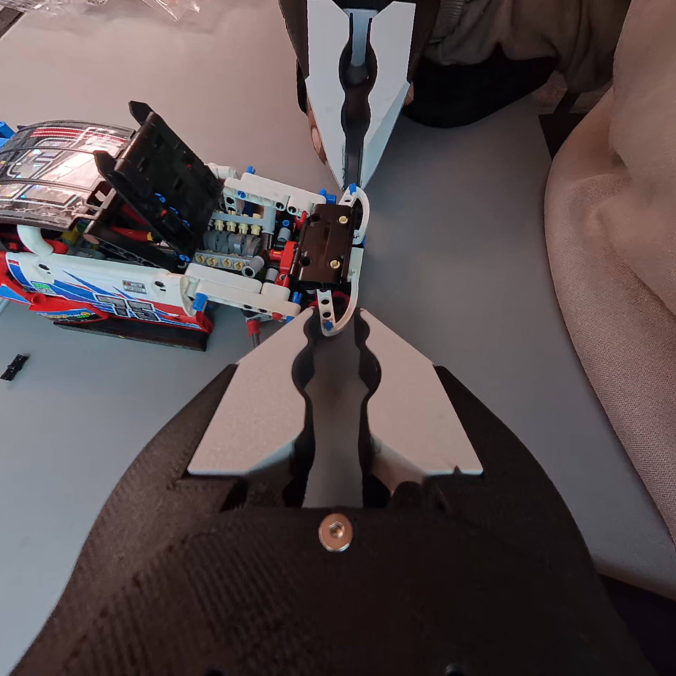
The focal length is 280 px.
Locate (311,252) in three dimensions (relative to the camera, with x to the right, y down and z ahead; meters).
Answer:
(-0.014, -0.047, 0.157)

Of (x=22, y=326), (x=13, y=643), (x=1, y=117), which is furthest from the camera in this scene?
(x=1, y=117)

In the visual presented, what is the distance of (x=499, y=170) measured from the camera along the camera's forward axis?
0.245m

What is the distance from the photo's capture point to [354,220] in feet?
0.540

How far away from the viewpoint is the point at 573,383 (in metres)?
0.174

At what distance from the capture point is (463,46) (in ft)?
0.794

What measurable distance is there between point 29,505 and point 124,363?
0.268ft

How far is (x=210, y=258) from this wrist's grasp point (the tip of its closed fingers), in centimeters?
7.8

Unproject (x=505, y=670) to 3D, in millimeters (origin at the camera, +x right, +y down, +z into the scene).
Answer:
(22, 43, 37)

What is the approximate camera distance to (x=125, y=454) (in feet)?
0.517

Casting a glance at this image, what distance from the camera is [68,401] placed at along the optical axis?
168 mm

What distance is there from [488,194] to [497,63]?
0.459 feet

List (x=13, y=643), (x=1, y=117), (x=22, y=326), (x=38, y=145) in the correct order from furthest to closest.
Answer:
(x=1, y=117) → (x=22, y=326) → (x=38, y=145) → (x=13, y=643)

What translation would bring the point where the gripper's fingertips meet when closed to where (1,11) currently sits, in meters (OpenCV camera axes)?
(-0.407, -0.381, 0.191)

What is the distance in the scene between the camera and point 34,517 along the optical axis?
0.146 metres

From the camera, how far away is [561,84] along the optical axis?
28.5 cm

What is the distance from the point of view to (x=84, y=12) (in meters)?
0.342

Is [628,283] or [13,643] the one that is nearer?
[13,643]

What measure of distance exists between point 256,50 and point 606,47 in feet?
1.104

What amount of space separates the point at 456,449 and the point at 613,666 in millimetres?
36

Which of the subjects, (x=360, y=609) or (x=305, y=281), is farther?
(x=305, y=281)

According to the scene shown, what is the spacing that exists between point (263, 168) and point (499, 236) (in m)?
0.202

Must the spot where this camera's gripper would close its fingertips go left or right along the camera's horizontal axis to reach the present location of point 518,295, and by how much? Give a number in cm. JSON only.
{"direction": "right", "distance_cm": 12.6}

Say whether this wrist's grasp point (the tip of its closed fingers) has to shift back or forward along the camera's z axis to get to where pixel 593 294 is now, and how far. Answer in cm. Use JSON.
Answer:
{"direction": "forward", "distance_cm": 2.3}

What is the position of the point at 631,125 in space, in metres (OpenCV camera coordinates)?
(0.171, -0.124, 0.165)

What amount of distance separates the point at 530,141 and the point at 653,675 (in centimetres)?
34.3

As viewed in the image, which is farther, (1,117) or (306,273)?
(1,117)
